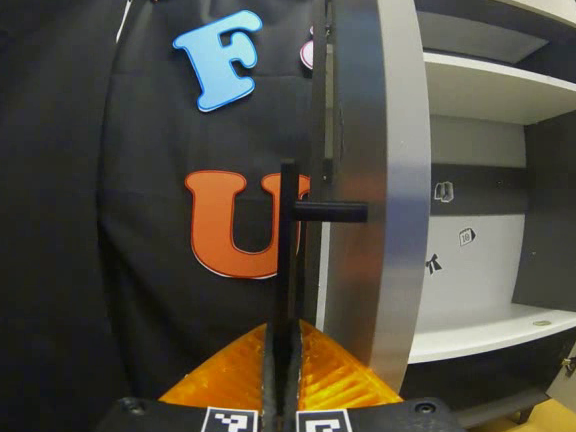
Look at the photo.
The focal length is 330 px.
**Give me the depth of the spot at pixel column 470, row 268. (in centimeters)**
It's about 38.5 cm away.

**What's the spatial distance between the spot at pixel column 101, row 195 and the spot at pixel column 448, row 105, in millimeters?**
About 677 mm apart.

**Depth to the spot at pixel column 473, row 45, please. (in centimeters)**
About 32.8 cm.

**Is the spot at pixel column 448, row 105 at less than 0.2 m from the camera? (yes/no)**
No

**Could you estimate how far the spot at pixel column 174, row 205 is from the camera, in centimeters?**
Roughly 60.8 cm.

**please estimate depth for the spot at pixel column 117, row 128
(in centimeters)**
The depth is 60.1 cm.

